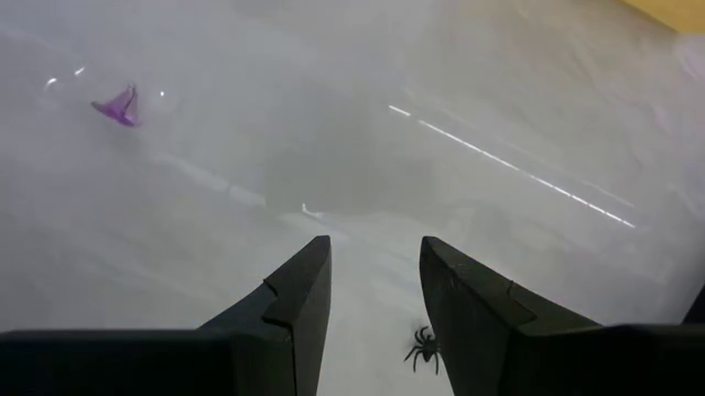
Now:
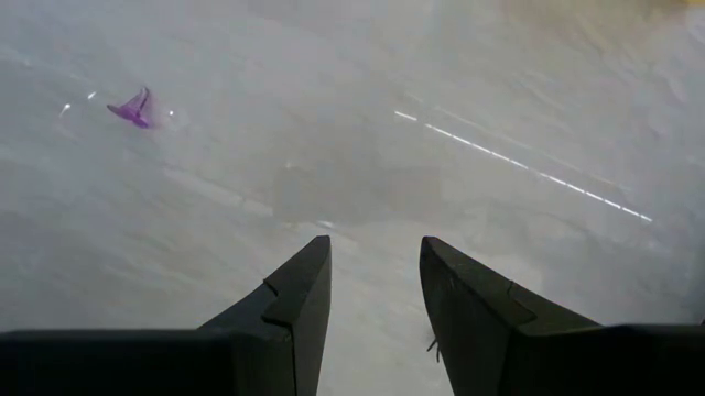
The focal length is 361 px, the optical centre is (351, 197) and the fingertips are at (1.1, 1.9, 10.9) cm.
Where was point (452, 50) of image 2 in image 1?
[448, 52]
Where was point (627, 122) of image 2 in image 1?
[614, 138]
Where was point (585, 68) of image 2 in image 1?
[576, 86]
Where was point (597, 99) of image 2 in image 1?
[586, 115]
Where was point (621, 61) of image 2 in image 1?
[610, 84]
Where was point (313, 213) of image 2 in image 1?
[302, 205]
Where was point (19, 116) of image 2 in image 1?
out of view
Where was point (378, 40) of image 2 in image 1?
[374, 37]
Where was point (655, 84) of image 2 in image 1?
[641, 109]
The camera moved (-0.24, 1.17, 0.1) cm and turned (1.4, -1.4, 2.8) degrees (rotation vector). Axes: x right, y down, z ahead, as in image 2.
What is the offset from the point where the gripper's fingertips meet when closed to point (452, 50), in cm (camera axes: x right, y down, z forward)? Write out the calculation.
Match in image 1: (448, 52)
Lens distortion: small
Corrected for the turn = (448, 52) rotated by (-1.4, 1.4, -2.8) degrees = (450, 56)
Disparity in y = 56 - 50 = 6 px, too small to triangulate
Estimated depth: about 20.5 cm
Right of the camera = (x - centre x) * depth / focal length = (452 - 351) * 20.5 / 361 = 5.7 cm
Down from the camera = (y - centre y) * depth / focal length = (50 - 197) * 20.5 / 361 = -8.3 cm
From the fingertips = (right, down, depth) - fingertips = (5.7, -8.3, 20.5) - (1.1, 1.9, 10.9) = (4.6, -10.2, 9.6) cm
If I closed now, would that point be between the fingertips? no
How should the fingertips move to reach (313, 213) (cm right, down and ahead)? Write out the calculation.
Match in image 1: (302, 205)
Lens distortion: small
Corrected for the turn = (302, 205) rotated by (-1.4, 1.4, -2.8) degrees = (312, 216)
Disparity in y = 216 - 213 = 3 px, too small to triangulate
Estimated depth: about 21.7 cm
Right of the camera = (x - centre x) * depth / focal length = (313 - 351) * 21.7 / 361 = -2.3 cm
Down from the camera = (y - centre y) * depth / focal length = (213 - 197) * 21.7 / 361 = 1.0 cm
From the fingertips = (right, down, depth) - fingertips = (-2.3, 1.0, 21.7) - (1.1, 1.9, 10.9) = (-3.4, -0.9, 10.8) cm
If I closed now, would that point be between the fingertips? no
